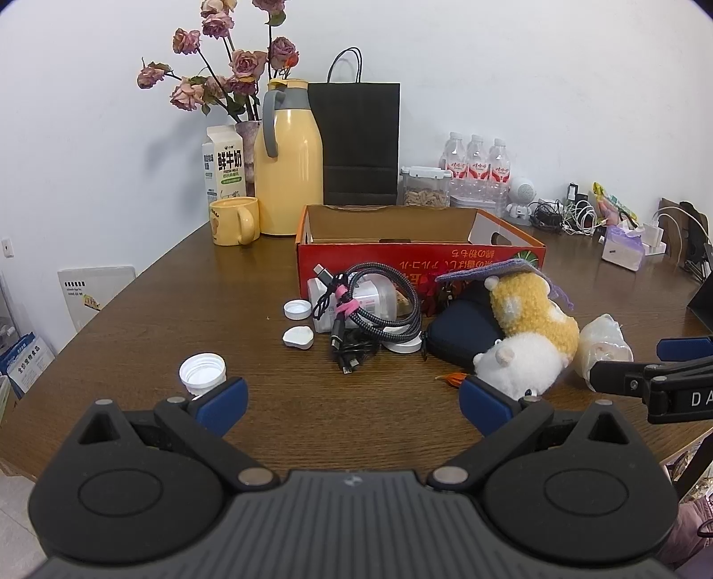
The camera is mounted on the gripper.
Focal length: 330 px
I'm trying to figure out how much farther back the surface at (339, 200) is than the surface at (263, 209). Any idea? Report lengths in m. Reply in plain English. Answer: About 0.129 m further away.
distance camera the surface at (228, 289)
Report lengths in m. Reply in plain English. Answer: 0.427 m, roughly.
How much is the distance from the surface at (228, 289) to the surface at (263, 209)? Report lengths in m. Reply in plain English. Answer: Looks like 0.251 m.
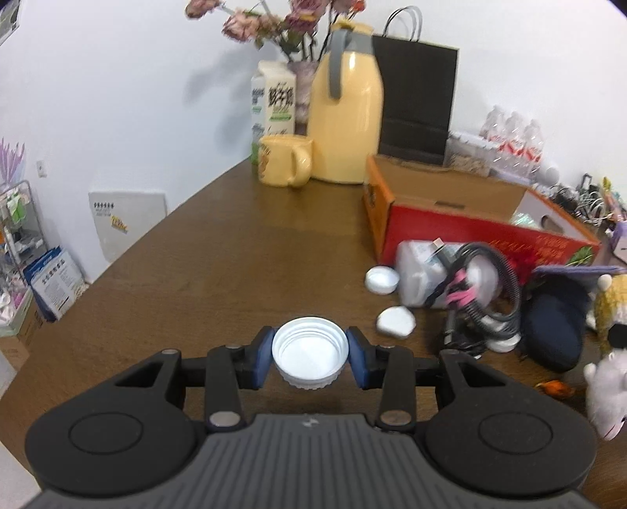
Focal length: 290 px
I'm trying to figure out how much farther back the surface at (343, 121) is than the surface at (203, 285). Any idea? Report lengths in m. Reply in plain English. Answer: About 0.209 m further away.
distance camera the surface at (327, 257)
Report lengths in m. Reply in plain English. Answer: 0.312 m, roughly.
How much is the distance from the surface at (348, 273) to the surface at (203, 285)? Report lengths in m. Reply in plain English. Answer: Looks like 0.141 m.
